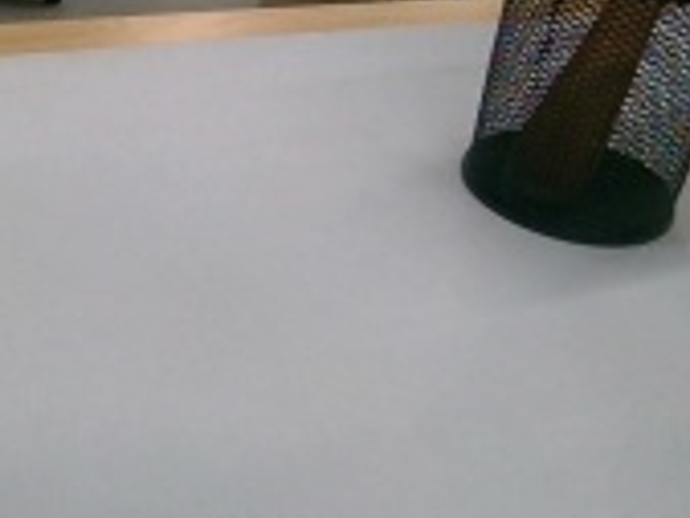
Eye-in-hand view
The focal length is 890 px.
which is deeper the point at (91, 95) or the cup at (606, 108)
The point at (91, 95)

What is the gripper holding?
No gripper is visible in the photo, and nothing is seen being held.

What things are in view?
A dark mesh holder with a brown object inside, a light grey surface and a pale wooden edge

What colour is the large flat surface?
The surface is light grey.

